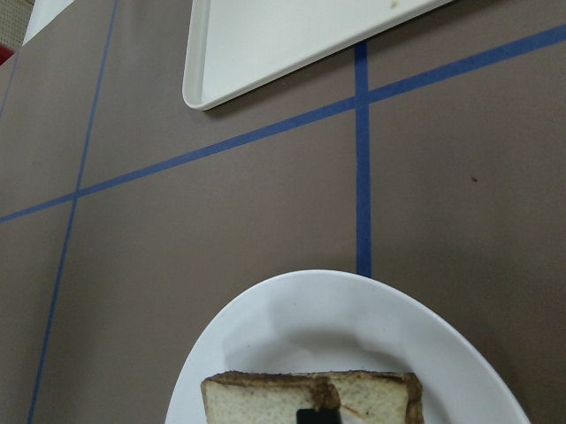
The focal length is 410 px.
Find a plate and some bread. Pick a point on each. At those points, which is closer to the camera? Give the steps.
Plate: at (302, 321), depth ≈ 24.2 cm
Bread: at (239, 397), depth ≈ 16.1 cm
Comparison: 16.1 < 24.2
Closer to the camera: bread
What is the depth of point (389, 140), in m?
0.268
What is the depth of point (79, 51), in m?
0.656
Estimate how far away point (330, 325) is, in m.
0.232
